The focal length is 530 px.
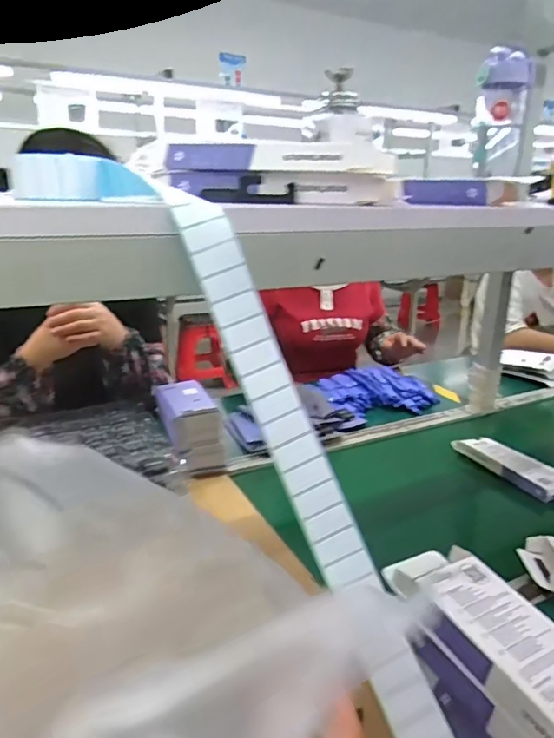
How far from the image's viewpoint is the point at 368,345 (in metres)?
1.56

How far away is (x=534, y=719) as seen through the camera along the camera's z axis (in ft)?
1.16

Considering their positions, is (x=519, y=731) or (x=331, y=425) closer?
(x=519, y=731)

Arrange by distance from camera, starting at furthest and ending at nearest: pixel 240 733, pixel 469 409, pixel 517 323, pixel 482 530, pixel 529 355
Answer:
pixel 517 323 → pixel 529 355 → pixel 469 409 → pixel 482 530 → pixel 240 733

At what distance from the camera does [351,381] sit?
1.27 m

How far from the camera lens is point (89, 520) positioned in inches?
9.54

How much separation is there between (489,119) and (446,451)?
0.57m

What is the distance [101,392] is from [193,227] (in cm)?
76.9

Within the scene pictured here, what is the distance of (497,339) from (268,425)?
92.0cm

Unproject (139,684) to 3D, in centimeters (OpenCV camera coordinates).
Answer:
(-6.4, 14.6, 24.5)

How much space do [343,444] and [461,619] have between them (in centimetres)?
63.9

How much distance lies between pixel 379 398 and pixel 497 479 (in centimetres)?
33.8

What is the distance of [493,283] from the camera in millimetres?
1157

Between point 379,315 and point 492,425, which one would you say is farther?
point 379,315

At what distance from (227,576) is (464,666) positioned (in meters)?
0.22

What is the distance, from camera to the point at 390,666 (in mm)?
332

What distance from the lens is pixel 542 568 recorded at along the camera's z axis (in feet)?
2.16

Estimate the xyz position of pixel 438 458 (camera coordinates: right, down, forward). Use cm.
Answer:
(30.5, 16.9, 99.7)

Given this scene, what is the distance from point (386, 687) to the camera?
0.33 m

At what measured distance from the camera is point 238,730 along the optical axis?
261mm

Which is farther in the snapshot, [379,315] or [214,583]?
[379,315]

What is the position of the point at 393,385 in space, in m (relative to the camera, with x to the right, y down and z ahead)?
(0.269, 0.037, 1.219)

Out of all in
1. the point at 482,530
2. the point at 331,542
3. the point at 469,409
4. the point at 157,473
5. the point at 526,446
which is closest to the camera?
the point at 331,542
